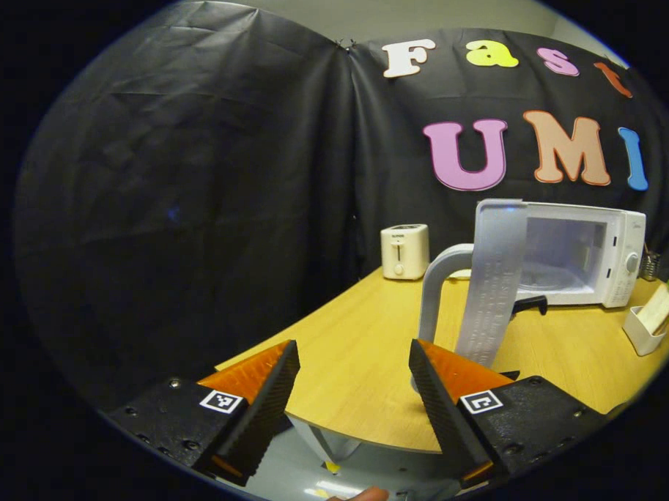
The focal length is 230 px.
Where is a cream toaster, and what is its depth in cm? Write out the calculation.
Position in the image: (404, 251)
Opposite edges: (381, 252), (429, 252)
Size in the image = 429 - 381 = 48 px
Physical size ≈ 14.6 cm
Distance = focal length * physical size / size in the image = 230 * 14.6 / 48 = 70.0 cm
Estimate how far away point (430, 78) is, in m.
0.696
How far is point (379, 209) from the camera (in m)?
0.924
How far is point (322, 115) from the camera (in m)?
0.730
